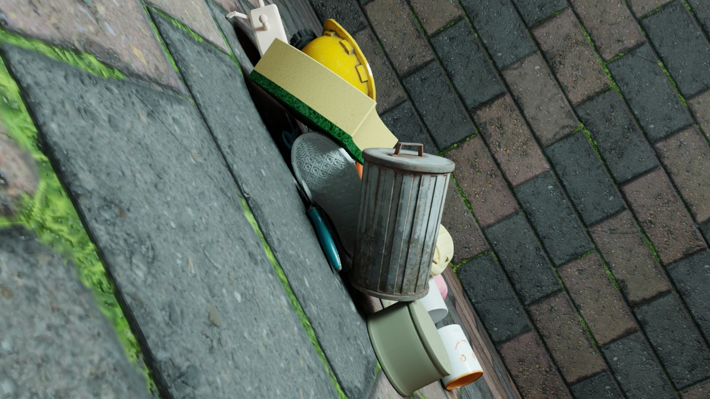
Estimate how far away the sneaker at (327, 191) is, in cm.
81.6
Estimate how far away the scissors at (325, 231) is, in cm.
73.0
